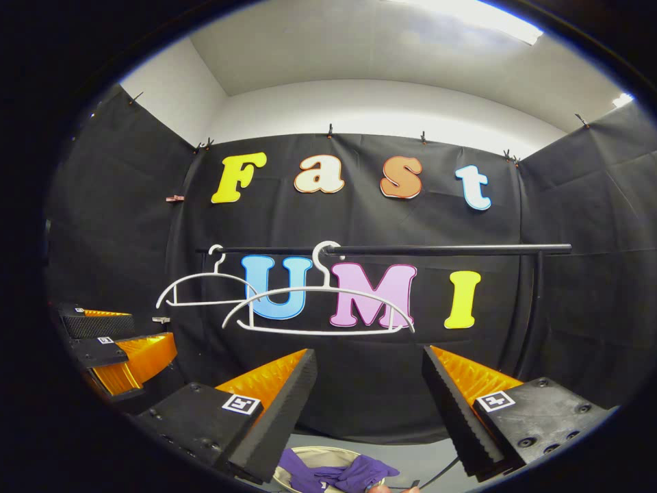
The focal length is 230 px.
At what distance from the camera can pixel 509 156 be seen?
0.943 m

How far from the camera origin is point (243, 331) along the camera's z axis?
0.886 meters

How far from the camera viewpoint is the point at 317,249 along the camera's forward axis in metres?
0.411

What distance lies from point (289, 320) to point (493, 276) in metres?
0.978

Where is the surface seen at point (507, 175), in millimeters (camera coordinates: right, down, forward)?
(1022, -496, 905)

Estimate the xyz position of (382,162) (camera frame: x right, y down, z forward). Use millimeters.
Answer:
(256, -477, 996)

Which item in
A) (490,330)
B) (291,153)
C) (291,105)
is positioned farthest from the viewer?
(291,105)

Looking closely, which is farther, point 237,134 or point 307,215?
point 237,134

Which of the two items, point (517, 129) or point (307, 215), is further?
point (517, 129)

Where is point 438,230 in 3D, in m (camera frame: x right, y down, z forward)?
(0.491, -0.086, 0.896)

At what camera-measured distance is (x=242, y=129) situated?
1182mm

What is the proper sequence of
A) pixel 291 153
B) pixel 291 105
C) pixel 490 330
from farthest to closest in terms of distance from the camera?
pixel 291 105 > pixel 291 153 > pixel 490 330

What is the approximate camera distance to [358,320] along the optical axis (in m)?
0.855

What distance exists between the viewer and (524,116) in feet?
3.843

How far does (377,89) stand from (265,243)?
1.535 meters

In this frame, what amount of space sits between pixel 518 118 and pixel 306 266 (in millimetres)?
2478

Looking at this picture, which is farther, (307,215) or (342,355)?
(307,215)

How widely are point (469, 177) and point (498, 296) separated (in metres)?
0.718

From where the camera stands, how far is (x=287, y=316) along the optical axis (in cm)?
88.6

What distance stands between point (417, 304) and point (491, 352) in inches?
21.47

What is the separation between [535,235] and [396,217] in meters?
0.756

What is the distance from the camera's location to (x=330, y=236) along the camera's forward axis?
3.107 feet

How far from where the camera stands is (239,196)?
1.015m
